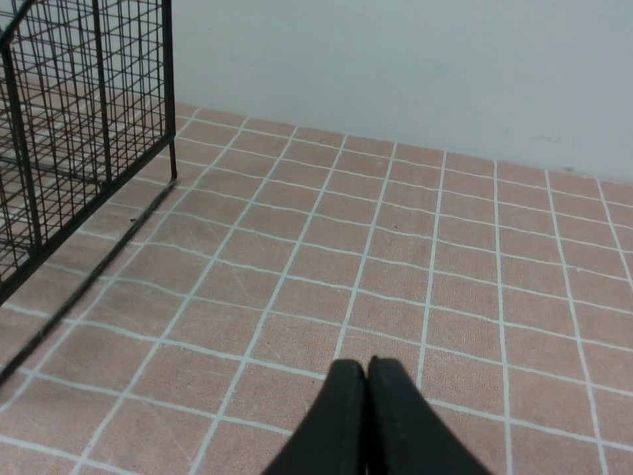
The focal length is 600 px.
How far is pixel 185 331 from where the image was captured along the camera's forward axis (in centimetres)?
38.8

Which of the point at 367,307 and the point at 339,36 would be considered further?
the point at 339,36

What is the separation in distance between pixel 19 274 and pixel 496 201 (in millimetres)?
421

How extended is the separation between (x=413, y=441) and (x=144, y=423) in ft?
0.904

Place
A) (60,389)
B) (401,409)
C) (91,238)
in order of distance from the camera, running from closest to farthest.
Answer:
(401,409)
(60,389)
(91,238)

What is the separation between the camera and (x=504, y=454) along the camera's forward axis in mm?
332

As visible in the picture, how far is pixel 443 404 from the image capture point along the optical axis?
0.359 m

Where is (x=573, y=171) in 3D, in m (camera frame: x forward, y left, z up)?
(0.657, -0.287, 0.073)

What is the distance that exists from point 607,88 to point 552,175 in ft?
0.337

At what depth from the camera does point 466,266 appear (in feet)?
1.596

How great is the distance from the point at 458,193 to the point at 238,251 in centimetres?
24.2

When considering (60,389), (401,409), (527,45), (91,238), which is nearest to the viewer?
(401,409)

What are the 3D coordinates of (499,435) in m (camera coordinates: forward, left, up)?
(0.343, -0.107, -0.116)

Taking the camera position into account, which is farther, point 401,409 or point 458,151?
point 458,151

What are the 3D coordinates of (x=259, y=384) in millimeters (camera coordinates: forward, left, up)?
(356, 34, -87)

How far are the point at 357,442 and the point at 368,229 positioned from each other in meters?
0.435

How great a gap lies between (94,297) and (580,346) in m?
0.337

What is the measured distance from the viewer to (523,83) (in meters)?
0.615

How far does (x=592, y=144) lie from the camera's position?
25.04 inches

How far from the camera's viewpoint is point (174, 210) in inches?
20.05

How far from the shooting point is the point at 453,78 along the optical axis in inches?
24.72

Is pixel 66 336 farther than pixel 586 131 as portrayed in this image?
No

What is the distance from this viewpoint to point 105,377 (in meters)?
0.350
